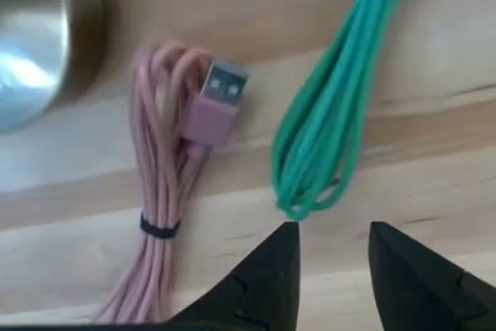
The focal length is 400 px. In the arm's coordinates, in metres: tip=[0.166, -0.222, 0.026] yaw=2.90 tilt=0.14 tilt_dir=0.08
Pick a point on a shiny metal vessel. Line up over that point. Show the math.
Shiny metal vessel: at (5, 15)
Where the gripper would land: (344, 184)
Error right in the picture ≈ -0.098 m
Error up in the picture ≈ 0.056 m
Picture right, in the arm's axes = (cos(yaw), sin(yaw)) = (cos(2.90), sin(2.90)) = (-0.971, 0.239)
Picture up, in the arm's axes = (-sin(yaw), cos(yaw)) = (-0.239, -0.971)
Move = error right × picture right + error up × picture up = -0.098 × (-0.971, 0.239) + 0.056 × (-0.239, -0.971) = (0.082, -0.078) m
New position = tip + move = (0.166, -0.222) + (0.082, -0.078) = (0.248, -0.300) m
Distance to move = √(0.082² + (-0.078)²) = 0.113 m
Already lined up (within 0.02 m)? 0.113 ≥ 0.02, so no
